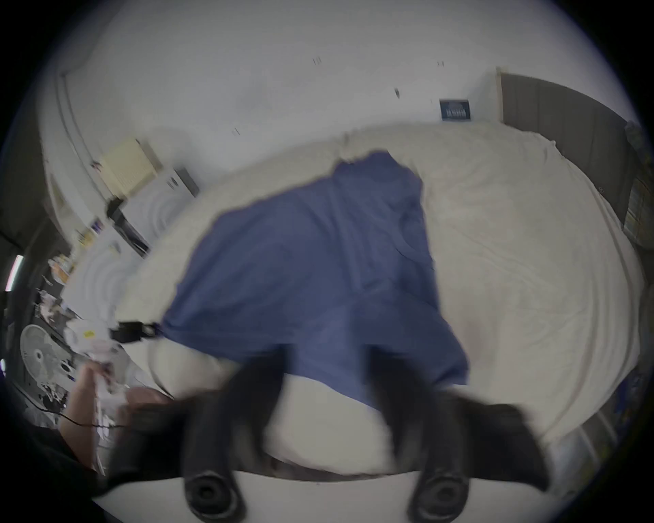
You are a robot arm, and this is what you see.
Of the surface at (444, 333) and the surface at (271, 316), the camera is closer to the surface at (444, 333).
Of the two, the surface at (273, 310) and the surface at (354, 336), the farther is the surface at (273, 310).
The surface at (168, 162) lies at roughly 116.1cm from the camera.
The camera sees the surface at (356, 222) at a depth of 34.8cm.
